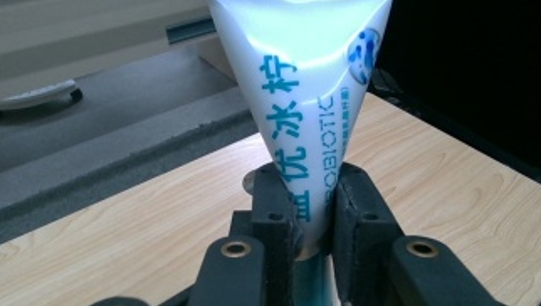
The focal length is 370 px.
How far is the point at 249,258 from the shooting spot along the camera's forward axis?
0.07 m

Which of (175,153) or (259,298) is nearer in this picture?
(259,298)

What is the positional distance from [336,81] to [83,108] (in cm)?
189.5

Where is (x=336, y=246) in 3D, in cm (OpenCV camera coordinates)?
(1.7, 2.4, 9.2)

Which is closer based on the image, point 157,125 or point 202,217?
point 202,217

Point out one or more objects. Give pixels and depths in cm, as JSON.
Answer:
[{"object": "tube", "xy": [309, 121], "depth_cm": 8.2}]

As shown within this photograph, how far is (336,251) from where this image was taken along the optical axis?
91 mm

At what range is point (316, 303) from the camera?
9.6 cm

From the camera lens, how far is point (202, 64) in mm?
2058

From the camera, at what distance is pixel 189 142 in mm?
1540

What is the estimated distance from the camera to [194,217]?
387mm

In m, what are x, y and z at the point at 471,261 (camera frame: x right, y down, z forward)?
(0.187, 0.101, 0.333)

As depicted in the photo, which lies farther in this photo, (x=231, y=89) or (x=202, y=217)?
(x=231, y=89)

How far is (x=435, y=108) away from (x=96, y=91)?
5.164 feet

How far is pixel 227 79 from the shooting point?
1.91 meters

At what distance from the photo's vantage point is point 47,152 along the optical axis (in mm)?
1487

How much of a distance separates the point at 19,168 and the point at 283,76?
1658 mm

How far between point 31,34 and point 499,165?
1287 millimetres
